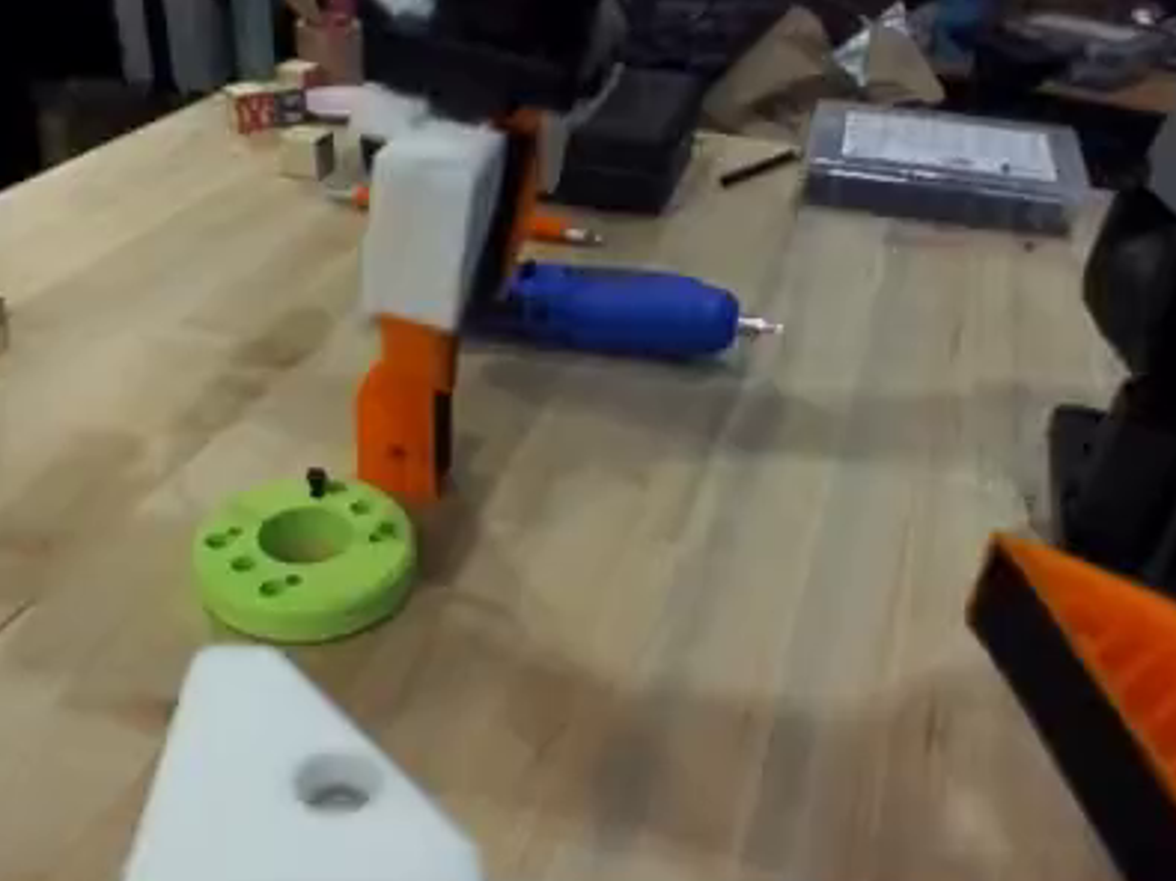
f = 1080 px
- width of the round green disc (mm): 84
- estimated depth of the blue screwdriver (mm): 581
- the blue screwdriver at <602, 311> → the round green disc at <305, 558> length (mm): 229
